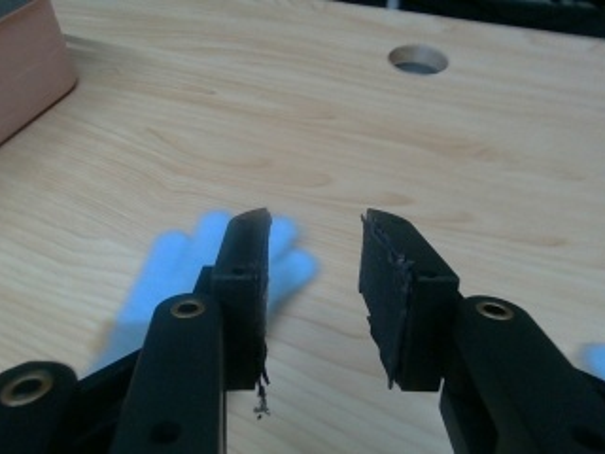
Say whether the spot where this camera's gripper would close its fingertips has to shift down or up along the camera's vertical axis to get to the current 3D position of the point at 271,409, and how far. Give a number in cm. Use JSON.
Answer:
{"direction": "down", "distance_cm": 7.2}

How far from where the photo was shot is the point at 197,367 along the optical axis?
0.055 m

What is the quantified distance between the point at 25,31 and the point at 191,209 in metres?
0.173

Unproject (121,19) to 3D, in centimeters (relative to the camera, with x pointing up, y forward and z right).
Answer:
(21.0, 40.2, -18.3)

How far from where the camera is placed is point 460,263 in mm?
225

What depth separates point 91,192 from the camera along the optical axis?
0.831ft

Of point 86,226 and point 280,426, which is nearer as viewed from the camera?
point 280,426

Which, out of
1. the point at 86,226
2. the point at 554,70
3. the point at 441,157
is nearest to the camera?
the point at 86,226

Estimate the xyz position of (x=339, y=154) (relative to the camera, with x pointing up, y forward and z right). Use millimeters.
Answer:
(49, 279, 24)

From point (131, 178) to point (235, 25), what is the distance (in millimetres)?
217

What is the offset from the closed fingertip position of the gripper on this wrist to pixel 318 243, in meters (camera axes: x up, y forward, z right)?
(-0.003, 0.119, 0.007)

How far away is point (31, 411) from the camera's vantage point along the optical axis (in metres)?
0.049

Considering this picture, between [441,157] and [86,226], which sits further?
[441,157]

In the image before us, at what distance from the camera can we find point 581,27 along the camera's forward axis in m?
1.595

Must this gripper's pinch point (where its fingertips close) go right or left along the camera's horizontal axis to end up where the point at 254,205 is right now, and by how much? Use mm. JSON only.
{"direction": "left", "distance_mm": 31}

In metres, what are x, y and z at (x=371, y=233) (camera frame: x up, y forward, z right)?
(-0.002, 0.096, 0.016)

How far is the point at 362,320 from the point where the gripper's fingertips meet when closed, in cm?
10.2

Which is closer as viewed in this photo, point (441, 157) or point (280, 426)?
point (280, 426)

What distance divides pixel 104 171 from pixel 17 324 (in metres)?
0.111

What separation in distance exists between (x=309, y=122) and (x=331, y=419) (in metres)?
0.202

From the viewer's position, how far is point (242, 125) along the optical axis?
0.296 m

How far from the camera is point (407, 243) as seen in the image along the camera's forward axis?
0.283 ft

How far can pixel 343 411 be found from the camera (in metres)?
0.176

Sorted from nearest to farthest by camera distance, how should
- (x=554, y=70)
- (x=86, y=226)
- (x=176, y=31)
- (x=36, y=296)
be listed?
(x=36, y=296)
(x=86, y=226)
(x=554, y=70)
(x=176, y=31)

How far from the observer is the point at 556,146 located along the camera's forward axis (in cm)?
28.6

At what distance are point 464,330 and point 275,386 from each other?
130mm

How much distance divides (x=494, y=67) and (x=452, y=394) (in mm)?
346
